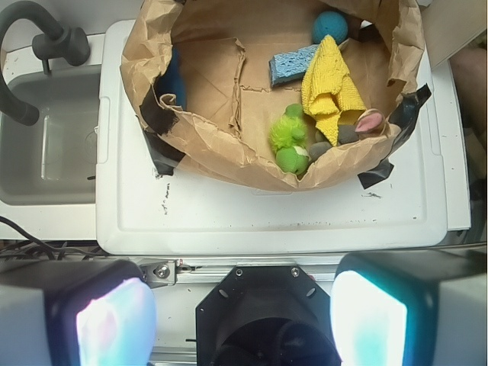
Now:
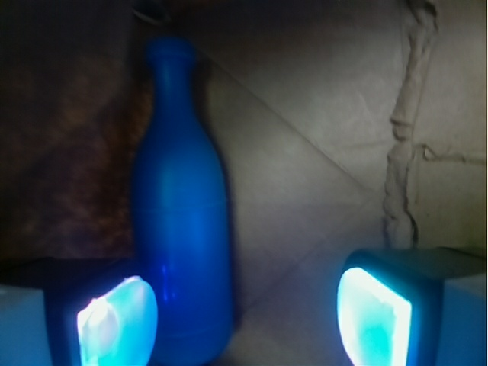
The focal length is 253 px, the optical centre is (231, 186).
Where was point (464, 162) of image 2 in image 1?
[253, 90]
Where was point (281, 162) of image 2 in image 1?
[203, 89]
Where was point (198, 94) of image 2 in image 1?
[177, 68]
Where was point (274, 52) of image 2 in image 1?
[202, 58]
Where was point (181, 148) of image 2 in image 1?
[173, 78]
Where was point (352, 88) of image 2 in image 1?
[224, 70]
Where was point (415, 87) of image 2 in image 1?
[240, 70]
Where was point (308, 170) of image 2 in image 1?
[211, 92]
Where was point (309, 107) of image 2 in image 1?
[212, 74]
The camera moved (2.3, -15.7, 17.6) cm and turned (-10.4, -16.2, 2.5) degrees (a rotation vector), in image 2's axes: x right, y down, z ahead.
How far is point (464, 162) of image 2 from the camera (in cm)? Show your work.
Same point in image 1: (253, 90)
Lens distortion: too large to triangulate
Depth ≈ 7.3 cm
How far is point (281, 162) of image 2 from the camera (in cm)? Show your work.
Same point in image 1: (203, 89)
Lens distortion: small
Without the rotation = (203, 89) rotated by (10.4, 16.2, -2.5) degrees = (270, 30)
Disparity in y = 30 − 162 = -132 px
Pixels from centre = 30 − 186 = -156 px
Depth = (focal length × move down − pixels from centre × move ahead) / disparity = (253 × (-15.7) − (-156) × 17.6) / (-132) = (-3972.1 − (-2745.6)) / (-132) = -1226.5 / (-132) = 9.3 cm
